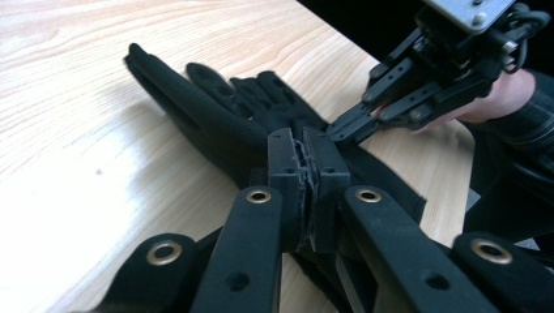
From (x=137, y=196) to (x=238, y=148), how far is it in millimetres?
67

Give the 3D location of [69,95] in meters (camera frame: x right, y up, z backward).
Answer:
(-0.140, 0.041, -0.190)

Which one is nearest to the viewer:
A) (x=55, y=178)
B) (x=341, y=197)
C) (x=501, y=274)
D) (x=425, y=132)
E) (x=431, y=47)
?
(x=501, y=274)

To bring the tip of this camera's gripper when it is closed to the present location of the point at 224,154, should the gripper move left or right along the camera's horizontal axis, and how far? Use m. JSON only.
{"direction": "left", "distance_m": 0.043}

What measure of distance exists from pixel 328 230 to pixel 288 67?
0.811 ft

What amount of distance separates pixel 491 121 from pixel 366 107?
0.140m

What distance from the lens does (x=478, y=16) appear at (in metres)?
0.164

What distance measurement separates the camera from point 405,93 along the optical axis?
9.42 inches

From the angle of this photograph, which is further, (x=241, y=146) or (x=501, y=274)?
(x=241, y=146)

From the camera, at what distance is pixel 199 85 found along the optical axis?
0.728ft

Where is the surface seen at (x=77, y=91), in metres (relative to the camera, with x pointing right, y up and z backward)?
(-0.137, 0.045, -0.193)

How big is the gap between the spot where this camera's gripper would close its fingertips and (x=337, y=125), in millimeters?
130

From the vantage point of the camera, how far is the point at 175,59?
0.808 feet

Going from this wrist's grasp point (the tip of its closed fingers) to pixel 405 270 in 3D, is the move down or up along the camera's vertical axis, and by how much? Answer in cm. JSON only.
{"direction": "down", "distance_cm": 1.9}

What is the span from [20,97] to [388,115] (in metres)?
0.252

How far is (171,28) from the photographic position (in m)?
0.268

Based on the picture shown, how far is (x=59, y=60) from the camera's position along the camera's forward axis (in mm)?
203

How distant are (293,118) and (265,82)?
0.044m

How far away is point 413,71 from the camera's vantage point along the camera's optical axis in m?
0.225

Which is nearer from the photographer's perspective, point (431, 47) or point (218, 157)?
point (218, 157)

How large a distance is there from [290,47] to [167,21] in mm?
135

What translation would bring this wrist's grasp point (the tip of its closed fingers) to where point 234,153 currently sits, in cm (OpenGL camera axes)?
(-3.5, 0.4, -5.8)

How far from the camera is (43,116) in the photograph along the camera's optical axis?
6.90 inches

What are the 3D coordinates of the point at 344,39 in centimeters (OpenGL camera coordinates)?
(9.4, 16.5, -39.7)

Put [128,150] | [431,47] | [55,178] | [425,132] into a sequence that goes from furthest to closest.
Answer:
1. [425,132]
2. [431,47]
3. [128,150]
4. [55,178]

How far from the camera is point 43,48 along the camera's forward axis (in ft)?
0.668

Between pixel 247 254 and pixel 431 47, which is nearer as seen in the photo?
pixel 247 254
